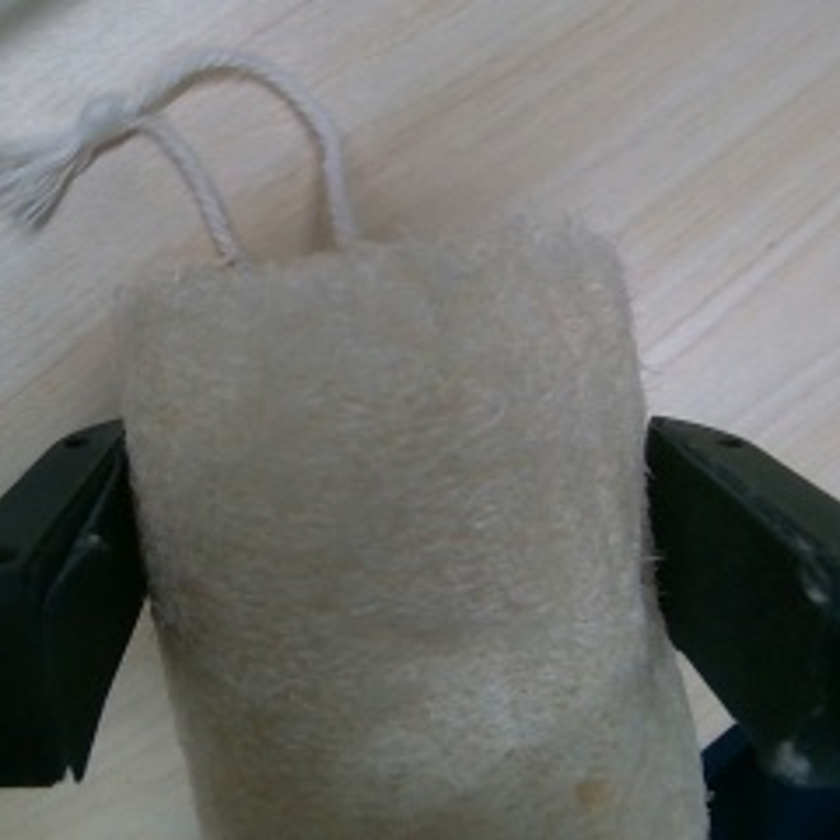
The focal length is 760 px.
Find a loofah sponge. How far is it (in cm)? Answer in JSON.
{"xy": [386, 411], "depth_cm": 7.3}
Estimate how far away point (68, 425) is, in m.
0.115
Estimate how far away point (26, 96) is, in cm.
10.2
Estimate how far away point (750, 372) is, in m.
0.143
